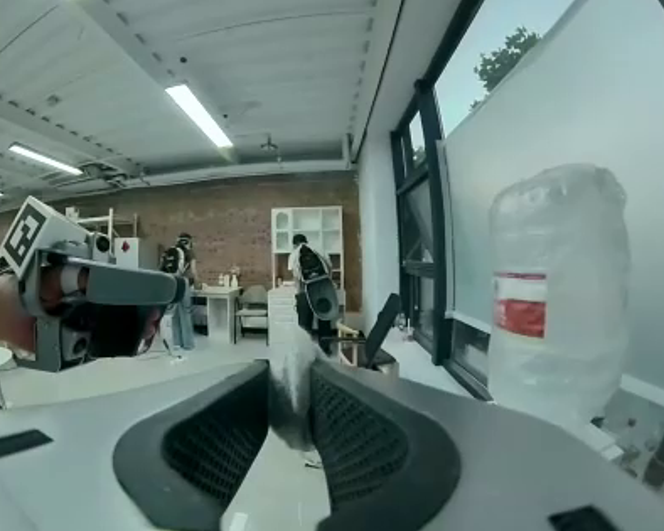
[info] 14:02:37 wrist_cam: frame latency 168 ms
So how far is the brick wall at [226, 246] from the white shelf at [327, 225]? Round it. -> Approx. 1.6m.
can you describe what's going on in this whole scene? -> it's a bright indoor workspace with a white ceiling, strip lights and a brick wall at the back. two people wearing backpacks are standing near the furniture at the far end. up close there are dark gripper fingers, with a big clear plastic container on the right by the windows.
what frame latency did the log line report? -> the log reported a frame latency of 168 ms.
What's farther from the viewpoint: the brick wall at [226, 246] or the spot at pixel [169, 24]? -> The brick wall at [226, 246].
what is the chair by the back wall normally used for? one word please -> sitting
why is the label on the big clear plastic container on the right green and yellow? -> it's actually red and white, not green and yellow.
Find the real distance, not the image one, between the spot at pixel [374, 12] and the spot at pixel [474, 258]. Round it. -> Approx. 1.9m.
